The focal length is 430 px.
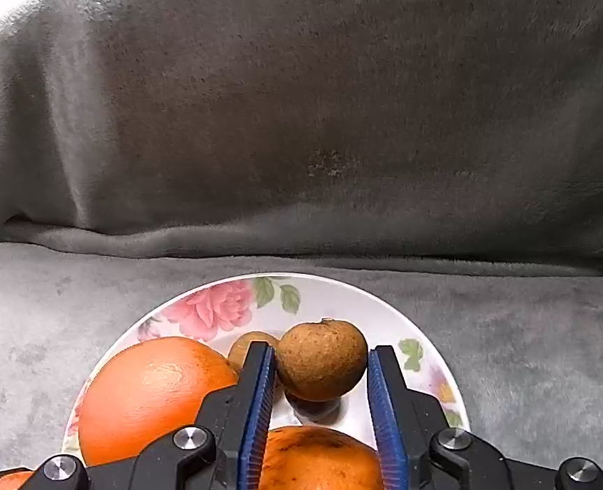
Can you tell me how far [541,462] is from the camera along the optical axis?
14.4 centimetres

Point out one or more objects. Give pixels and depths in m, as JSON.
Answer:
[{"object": "floral plate", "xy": [418, 342], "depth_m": 0.170}, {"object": "small brown fruit", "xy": [322, 369], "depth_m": 0.116}, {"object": "grey blanket-covered backrest", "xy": [383, 85], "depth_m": 0.171}]

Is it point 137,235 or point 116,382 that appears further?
point 137,235

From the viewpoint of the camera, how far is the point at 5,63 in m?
0.21

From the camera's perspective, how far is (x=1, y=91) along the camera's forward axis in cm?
21.9

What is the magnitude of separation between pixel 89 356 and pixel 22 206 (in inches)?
7.00

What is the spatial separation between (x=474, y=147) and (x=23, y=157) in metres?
0.30

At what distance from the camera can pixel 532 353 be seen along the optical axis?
18.0 centimetres

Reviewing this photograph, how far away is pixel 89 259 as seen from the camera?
0.30 meters

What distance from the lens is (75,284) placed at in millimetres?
287

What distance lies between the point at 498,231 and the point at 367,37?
0.12 metres

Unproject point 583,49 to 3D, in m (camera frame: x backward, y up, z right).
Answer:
(-0.129, 0.077, 0.109)

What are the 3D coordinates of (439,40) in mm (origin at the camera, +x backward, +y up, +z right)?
(-148, 80, 53)

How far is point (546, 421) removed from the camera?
15.6 cm

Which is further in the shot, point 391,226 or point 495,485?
point 391,226

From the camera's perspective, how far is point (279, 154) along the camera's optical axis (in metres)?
0.22

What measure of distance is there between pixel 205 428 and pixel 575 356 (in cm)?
17.6

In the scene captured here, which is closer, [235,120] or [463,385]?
[463,385]
